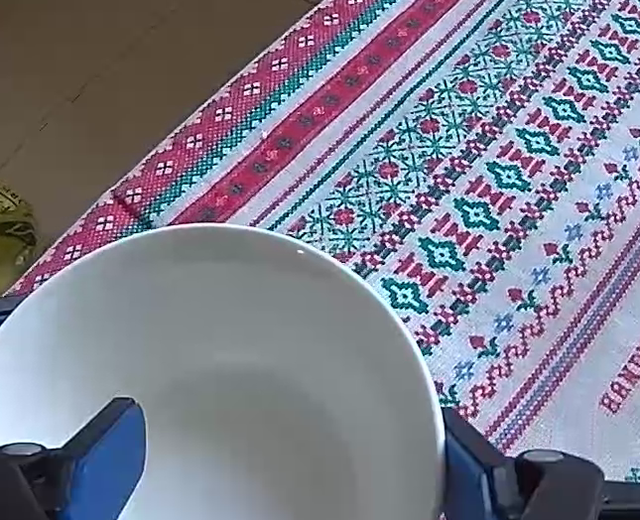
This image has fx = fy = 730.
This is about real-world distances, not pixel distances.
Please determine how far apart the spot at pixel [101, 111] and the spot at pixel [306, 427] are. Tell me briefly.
97.3 cm or so.
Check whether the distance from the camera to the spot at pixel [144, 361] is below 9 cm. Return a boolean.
False
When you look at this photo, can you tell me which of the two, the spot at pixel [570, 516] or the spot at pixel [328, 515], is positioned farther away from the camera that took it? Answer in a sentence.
I think the spot at pixel [328, 515].
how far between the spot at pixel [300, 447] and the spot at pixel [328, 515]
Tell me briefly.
Best guess: 1.6 cm.
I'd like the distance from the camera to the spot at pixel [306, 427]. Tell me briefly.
Around 15.2 cm.
